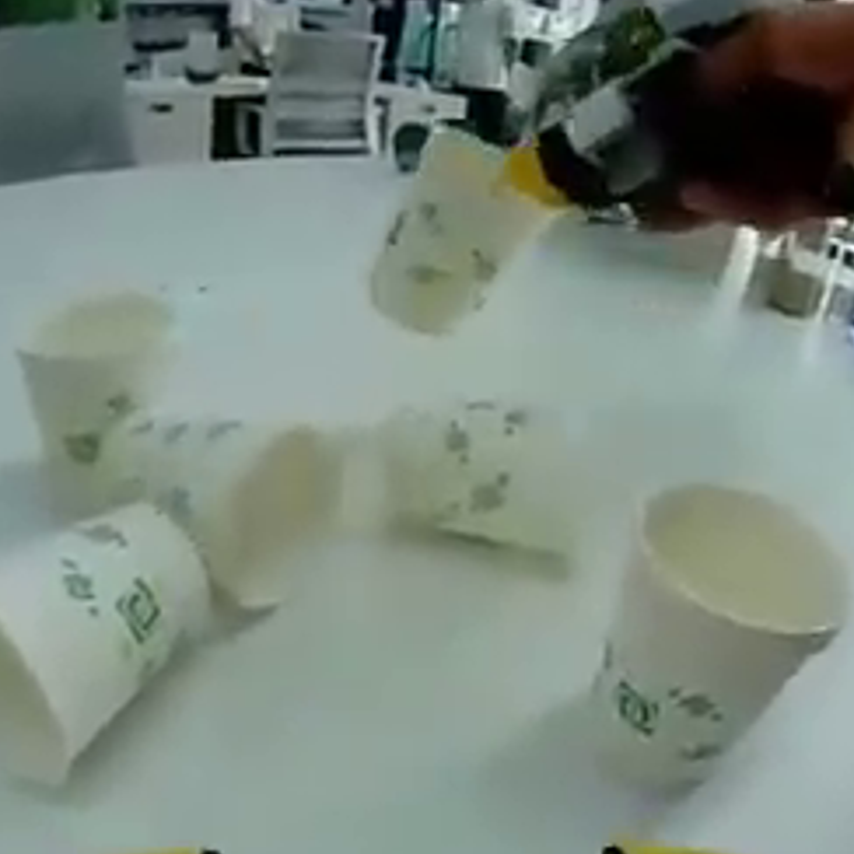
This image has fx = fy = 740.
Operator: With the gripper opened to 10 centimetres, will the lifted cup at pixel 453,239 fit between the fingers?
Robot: Yep.
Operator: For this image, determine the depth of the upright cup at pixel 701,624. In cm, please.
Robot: 18.0 centimetres.
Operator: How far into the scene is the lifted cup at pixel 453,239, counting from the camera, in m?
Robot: 0.312 metres.
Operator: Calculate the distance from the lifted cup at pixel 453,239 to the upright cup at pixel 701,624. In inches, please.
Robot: 8.1 inches.
